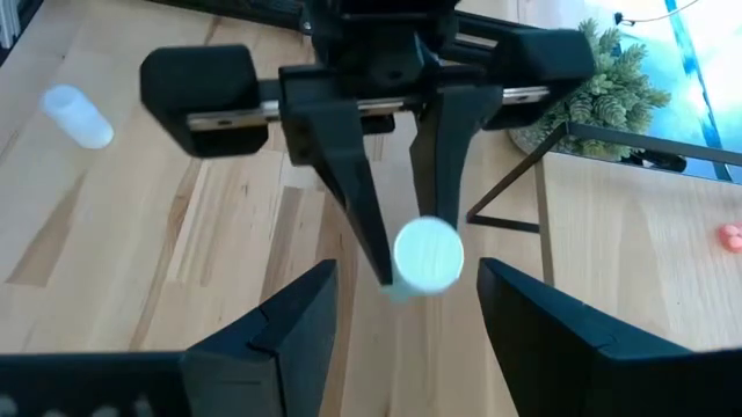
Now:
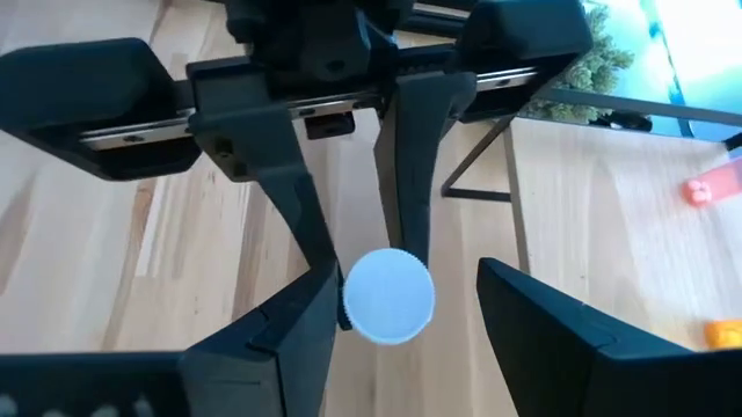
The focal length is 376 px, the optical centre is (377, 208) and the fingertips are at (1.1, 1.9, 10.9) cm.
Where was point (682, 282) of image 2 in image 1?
[716, 330]
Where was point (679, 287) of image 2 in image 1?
[713, 336]
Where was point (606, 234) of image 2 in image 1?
[637, 274]
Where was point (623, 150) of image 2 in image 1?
[656, 188]
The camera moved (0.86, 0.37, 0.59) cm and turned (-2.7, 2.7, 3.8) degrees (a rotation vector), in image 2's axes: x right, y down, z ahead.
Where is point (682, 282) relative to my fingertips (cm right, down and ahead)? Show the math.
In image 1: (716, 330)
Lens distortion: small
With the camera's turn undone = (716, 330) rotated by (2.7, -2.7, -3.8) degrees = (688, 285)
Parallax in x = 688 - 682 = 6 px, too small to triangulate
Depth by eye ≈ 25.5 cm
Right of the camera ≈ 20.9 cm
Down from the camera ≈ 5.0 cm
From the fingertips = (right, down, depth) - fingertips = (20.9, 5.0, 25.5) - (1.1, 1.9, 10.9) = (19.8, 3.1, 14.6) cm
Between the fingers? no
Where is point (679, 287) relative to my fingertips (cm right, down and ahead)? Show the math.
In image 1: (713, 336)
Lens distortion: small
With the camera's turn undone = (713, 336) rotated by (2.7, -2.7, -3.8) degrees = (685, 291)
Parallax in x = 685 - 679 = 6 px, too small to triangulate
Depth by eye ≈ 25.3 cm
Right of the camera ≈ 20.6 cm
Down from the camera ≈ 5.4 cm
From the fingertips = (right, down, depth) - fingertips = (20.6, 5.4, 25.3) - (1.1, 1.9, 10.9) = (19.5, 3.5, 14.4) cm
Between the fingers? no
